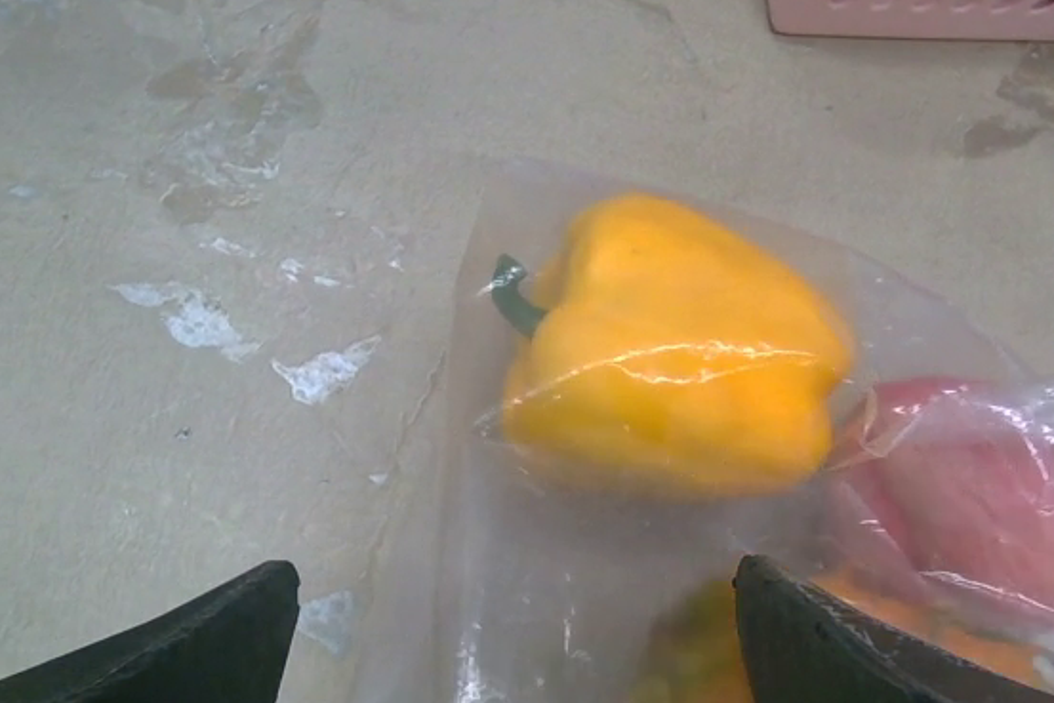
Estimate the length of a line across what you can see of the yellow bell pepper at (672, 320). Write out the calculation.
True size: about 7.6 cm
Edge pixels: (652, 495), (685, 207)
Apparent size = sqrt((685 - 652)^2 + (495 - 207)^2) = 290 px
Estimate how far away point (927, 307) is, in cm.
25.0
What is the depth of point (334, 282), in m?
0.217
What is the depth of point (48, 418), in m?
0.200
